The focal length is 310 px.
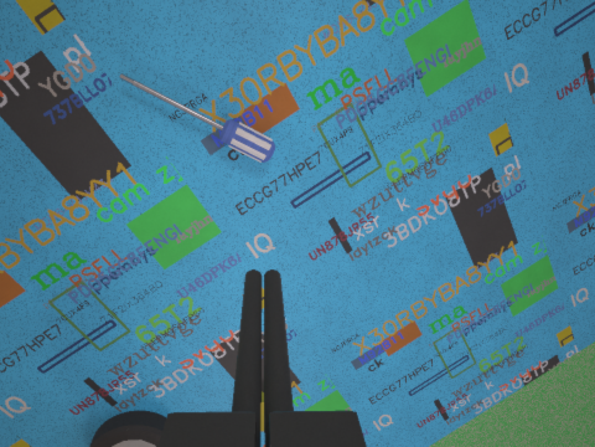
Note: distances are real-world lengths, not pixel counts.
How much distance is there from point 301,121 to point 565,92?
0.264 metres

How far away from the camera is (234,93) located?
248 mm

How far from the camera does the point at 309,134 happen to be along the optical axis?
0.273 m

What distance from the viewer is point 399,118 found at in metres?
0.290

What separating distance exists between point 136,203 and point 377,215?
0.223 meters

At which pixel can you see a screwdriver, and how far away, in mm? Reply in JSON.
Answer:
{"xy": [231, 129], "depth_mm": 237}

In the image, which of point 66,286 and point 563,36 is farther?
point 563,36

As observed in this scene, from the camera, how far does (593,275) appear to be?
0.407 metres

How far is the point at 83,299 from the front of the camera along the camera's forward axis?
26.2 cm

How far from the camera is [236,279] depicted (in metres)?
0.294

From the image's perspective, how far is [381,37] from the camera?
26.6cm

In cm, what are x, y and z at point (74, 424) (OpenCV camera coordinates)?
(-22.7, 20.3, 29.3)

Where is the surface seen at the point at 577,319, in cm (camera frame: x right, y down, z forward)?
(34.7, 12.0, 42.4)

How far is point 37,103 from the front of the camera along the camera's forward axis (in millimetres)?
214

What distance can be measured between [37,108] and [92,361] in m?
0.229

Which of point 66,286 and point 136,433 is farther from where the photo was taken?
point 136,433

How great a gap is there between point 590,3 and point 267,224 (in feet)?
1.160
